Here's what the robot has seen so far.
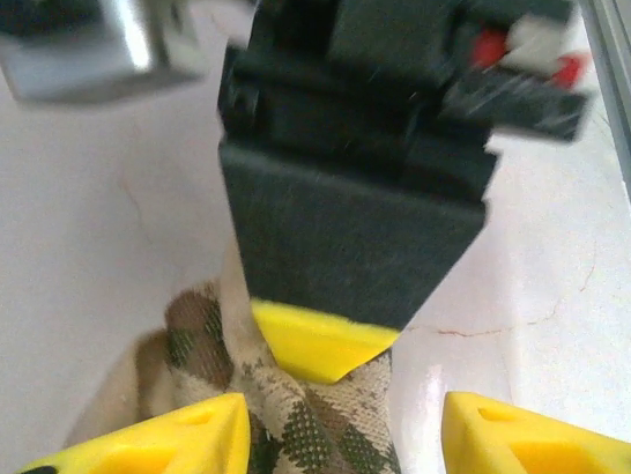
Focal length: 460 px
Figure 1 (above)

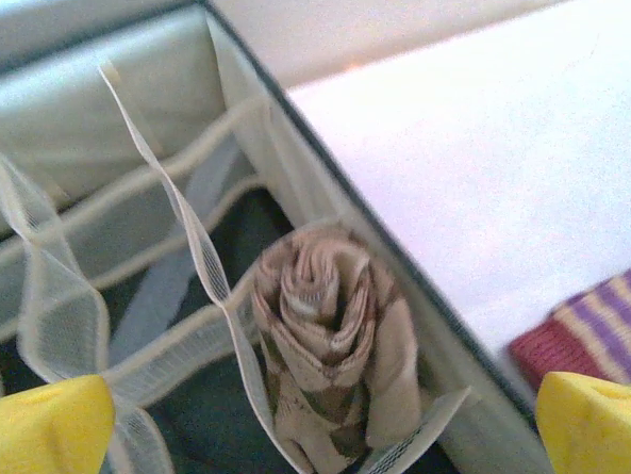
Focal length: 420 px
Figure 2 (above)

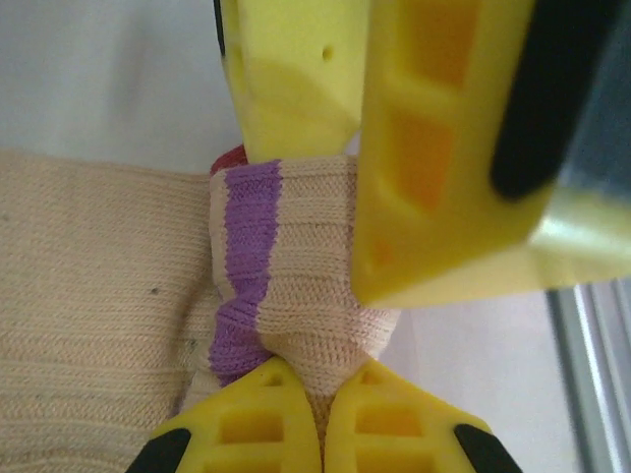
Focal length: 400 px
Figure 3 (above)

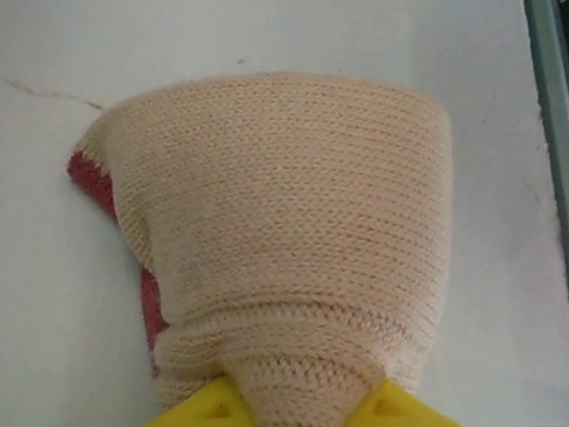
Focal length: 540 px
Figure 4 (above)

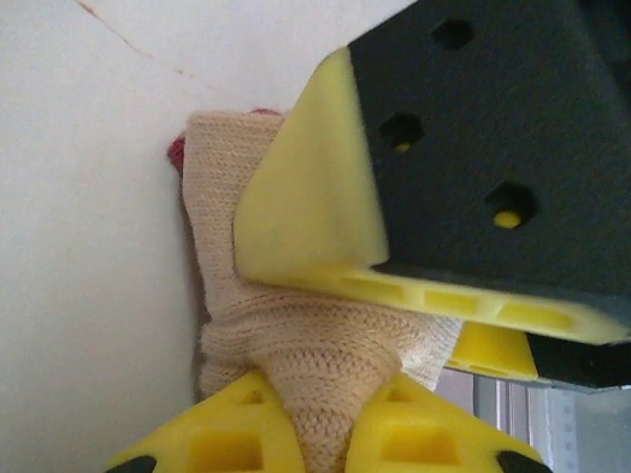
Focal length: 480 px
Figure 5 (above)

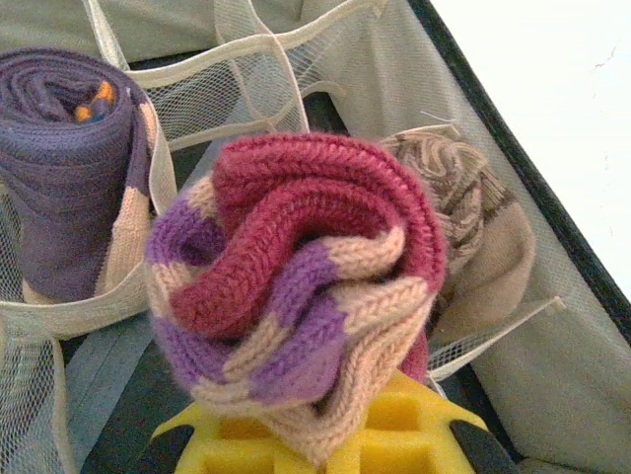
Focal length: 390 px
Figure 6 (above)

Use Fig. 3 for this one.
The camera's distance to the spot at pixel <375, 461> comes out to 2.3 inches.
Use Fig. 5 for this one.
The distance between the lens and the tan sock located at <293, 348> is 3.1 inches.
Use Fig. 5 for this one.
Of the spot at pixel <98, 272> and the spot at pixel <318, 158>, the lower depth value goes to the spot at pixel <318, 158>.
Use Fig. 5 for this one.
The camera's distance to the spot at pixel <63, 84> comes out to 3.6 inches.
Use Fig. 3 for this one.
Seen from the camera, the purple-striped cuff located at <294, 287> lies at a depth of 3.2 inches.
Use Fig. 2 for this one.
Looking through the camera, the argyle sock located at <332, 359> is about 5.6 inches away.
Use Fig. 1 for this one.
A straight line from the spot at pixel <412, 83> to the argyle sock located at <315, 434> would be 3.2 inches long.
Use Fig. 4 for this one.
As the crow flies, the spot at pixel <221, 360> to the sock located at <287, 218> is 1.0 inches.
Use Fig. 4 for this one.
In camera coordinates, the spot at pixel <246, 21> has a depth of 6.1 inches.
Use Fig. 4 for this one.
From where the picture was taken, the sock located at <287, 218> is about 3.4 inches away.
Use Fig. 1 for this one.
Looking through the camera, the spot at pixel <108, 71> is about 3.9 inches away.
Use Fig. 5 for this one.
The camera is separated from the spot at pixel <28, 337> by 3.2 inches.
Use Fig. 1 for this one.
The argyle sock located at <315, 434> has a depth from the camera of 4.2 inches.
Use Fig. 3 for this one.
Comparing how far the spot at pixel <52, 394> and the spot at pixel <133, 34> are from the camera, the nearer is the spot at pixel <52, 394>.
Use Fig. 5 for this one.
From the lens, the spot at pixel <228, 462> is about 2.8 inches away.
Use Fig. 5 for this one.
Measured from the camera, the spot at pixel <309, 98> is 2.8 inches away.
